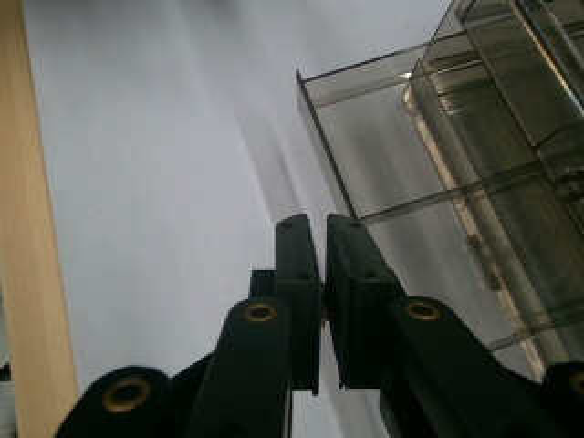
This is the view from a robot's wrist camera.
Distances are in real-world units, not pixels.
A straight line from the spot at pixel (349, 79) to the spot at pixel (334, 150) would be 5.1 centimetres long.
The spot at pixel (573, 66) lies at roughly 14.9 centimetres from the camera.
In the depth comparison of the spot at pixel (349, 79) and the spot at pixel (84, 296), the closer one is the spot at pixel (84, 296).
The distance from the camera to the spot at pixel (334, 150) is 24.8 centimetres.
The estimated depth of the spot at pixel (384, 168) from the camera is 24.7 centimetres.
